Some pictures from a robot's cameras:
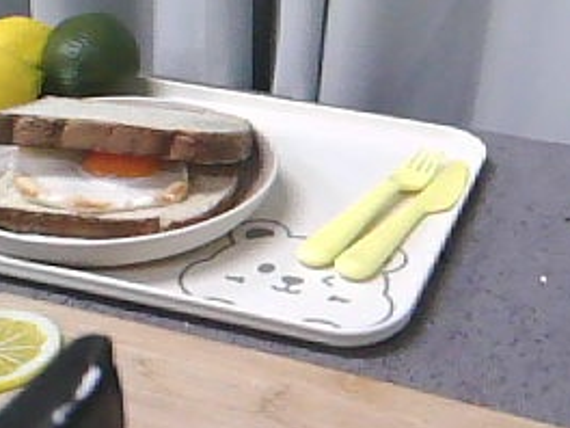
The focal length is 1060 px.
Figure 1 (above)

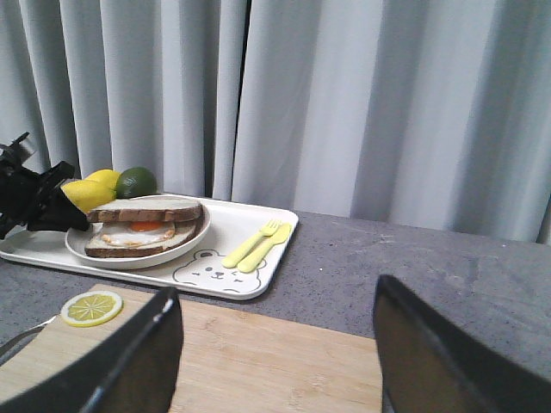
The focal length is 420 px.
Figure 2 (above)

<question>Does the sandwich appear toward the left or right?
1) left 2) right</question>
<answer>1)</answer>
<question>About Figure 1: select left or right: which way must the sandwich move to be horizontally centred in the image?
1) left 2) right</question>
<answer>2)</answer>
